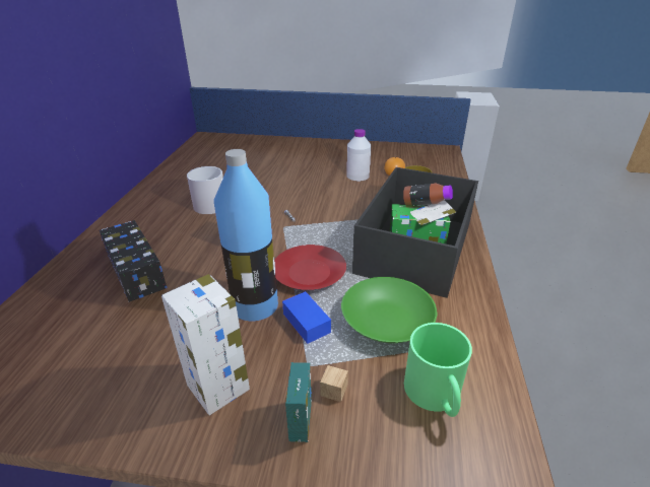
The estimated depth of the bottle near (359, 156) from the camera is 123.8 cm.
The range from the camera to the spot at pixel (445, 384) is 60.6 cm.
The estimated depth of the box near (299, 402) from the camera is 55.6 cm.
The spot at pixel (201, 212) appears at a camera distance of 112.3 cm.
As for the spot at pixel (411, 182) and the spot at pixel (341, 275), the farther away is the spot at pixel (411, 182).
Of the spot at pixel (265, 164) and the spot at pixel (449, 192), the camera is closer to the spot at pixel (449, 192).
The distance separating the spot at pixel (445, 384) and the spot at pixel (265, 164) is roughly 96.2 cm.
